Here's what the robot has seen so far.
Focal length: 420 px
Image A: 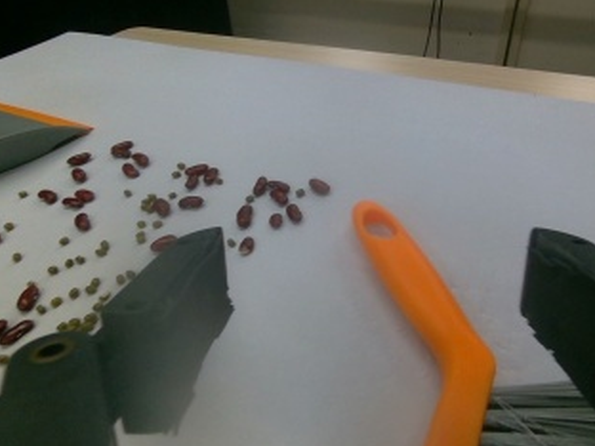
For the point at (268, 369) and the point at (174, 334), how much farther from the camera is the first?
0.101 m

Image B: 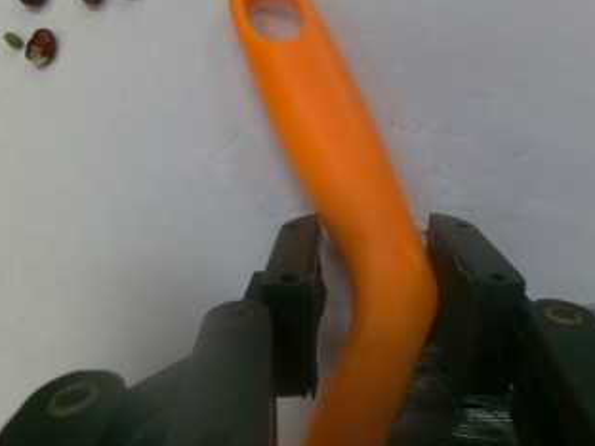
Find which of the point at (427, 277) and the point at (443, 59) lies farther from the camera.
the point at (443, 59)

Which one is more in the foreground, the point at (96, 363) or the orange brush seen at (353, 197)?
the orange brush seen at (353, 197)

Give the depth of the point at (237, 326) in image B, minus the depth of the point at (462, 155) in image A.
-0.202 m

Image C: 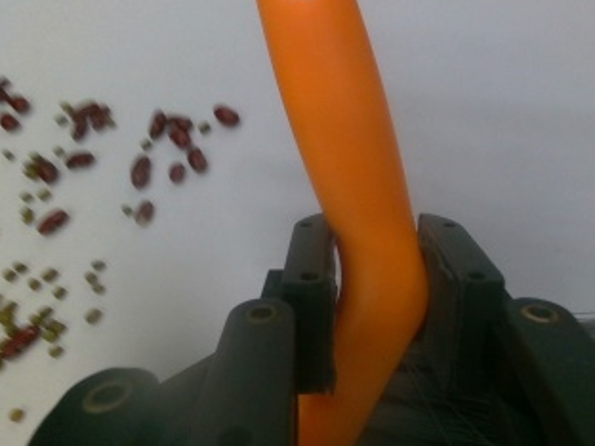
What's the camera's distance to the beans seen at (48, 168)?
0.226 m

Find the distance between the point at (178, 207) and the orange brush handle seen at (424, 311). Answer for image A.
0.165 m

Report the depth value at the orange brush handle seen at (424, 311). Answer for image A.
0.170 m

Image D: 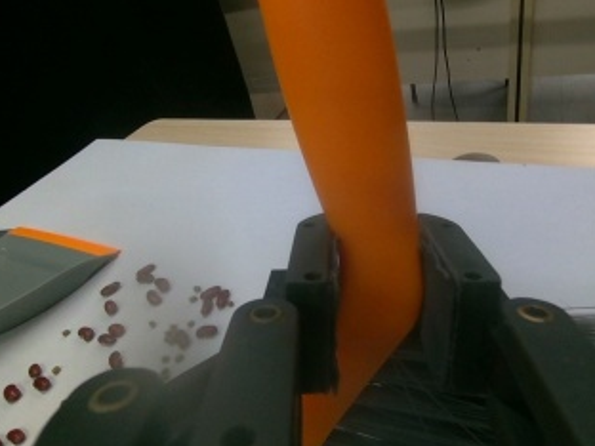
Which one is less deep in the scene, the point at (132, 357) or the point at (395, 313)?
the point at (395, 313)

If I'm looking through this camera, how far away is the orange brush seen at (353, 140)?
0.080 m

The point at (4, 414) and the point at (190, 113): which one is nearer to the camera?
the point at (4, 414)

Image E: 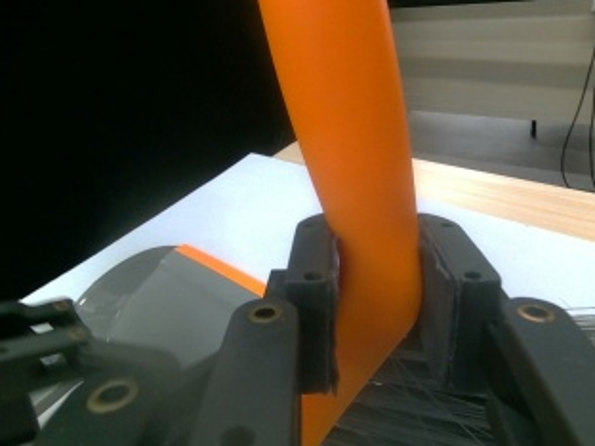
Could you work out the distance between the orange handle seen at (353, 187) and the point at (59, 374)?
0.138 m

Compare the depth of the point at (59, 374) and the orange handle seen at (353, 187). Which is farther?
the point at (59, 374)

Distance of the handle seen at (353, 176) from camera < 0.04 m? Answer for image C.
no

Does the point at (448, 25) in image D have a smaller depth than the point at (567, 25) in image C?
no

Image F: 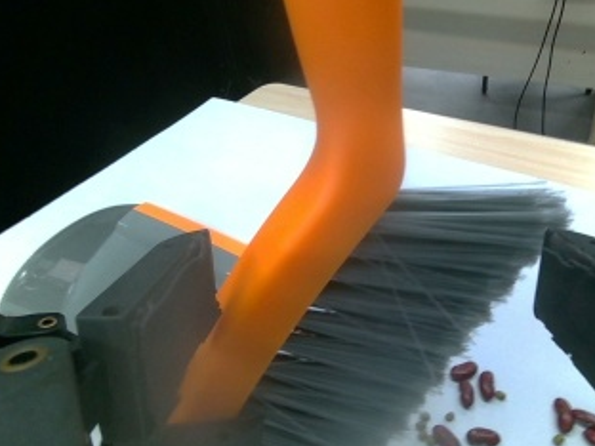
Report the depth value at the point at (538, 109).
1.501 m

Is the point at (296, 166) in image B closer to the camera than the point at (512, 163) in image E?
yes

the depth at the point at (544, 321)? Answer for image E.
0.064 m

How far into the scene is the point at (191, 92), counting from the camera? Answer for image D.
1.243 m

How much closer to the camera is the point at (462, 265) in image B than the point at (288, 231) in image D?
0.276 m

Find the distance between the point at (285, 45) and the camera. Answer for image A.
0.526 m

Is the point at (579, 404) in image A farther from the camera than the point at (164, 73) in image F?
no

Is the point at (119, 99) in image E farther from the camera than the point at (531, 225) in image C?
yes

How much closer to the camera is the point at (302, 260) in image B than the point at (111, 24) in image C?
0.205 m

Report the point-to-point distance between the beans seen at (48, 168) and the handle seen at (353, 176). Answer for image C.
0.203 m

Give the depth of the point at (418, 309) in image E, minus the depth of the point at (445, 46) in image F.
-1.240 m

